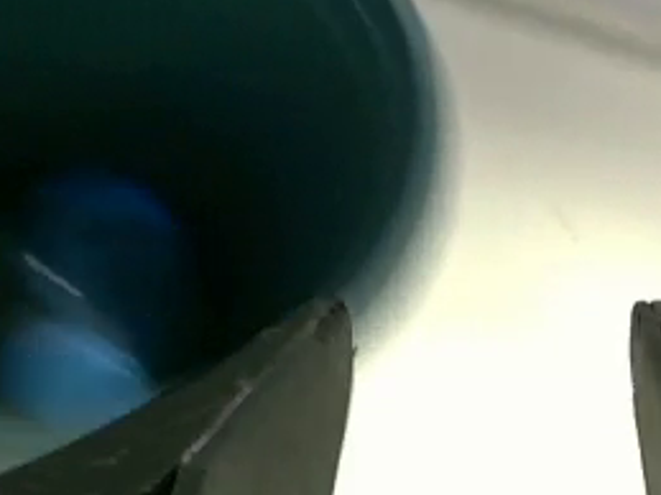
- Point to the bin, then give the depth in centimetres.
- (37,67), 44.6 centimetres
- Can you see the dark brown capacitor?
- no
